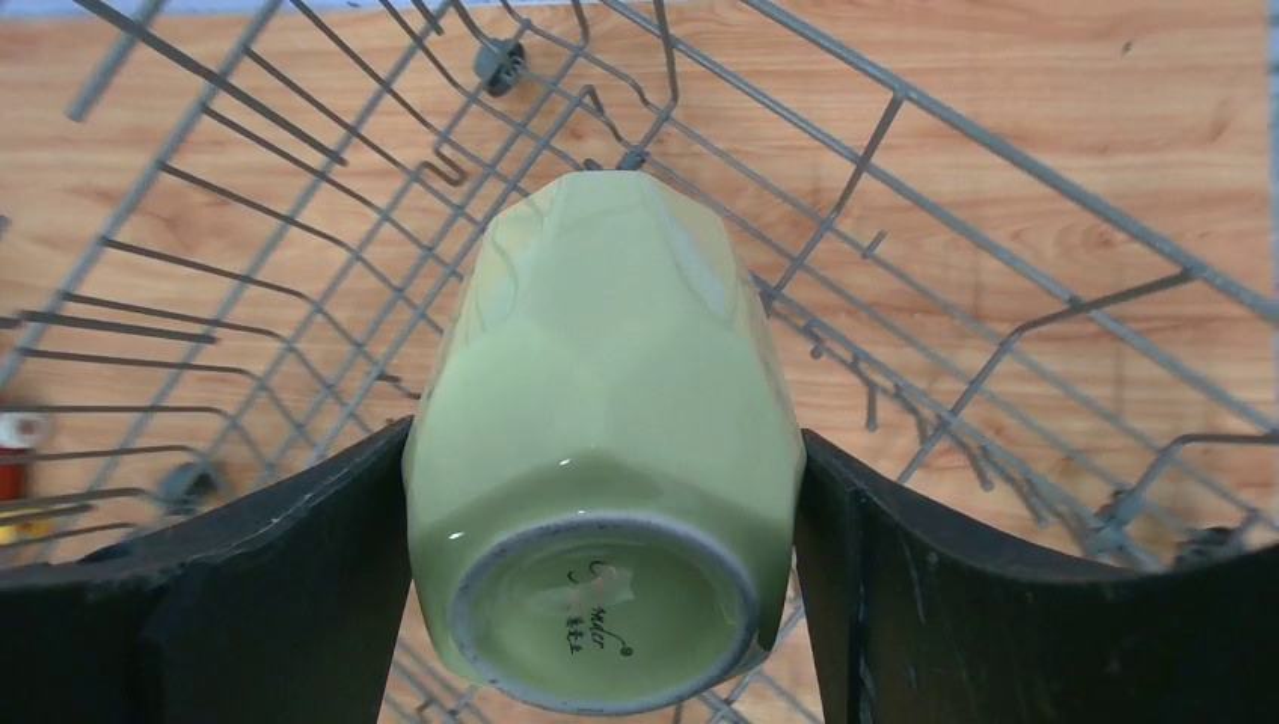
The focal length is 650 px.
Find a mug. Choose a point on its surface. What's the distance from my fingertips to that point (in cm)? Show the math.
Where the fingertips would meet: at (607, 436), depth: about 14.9 cm
Mug: at (605, 448), depth: about 9.7 cm
Ahead = object depth - fingertip depth = 9.7 - 14.9 = -5.2 cm
Right of the fingertips: about 0.2 cm
Down from the fingertips: about -0.4 cm
Straight-line distance = sqrt(ahead^2 + right^2 + down^2) = sqrt((-5.2)^2 + 0.2^2 + (-0.4)^2) = 5.2 cm
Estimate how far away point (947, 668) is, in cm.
7.0
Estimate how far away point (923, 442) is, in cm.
36.5
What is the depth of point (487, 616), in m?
0.108
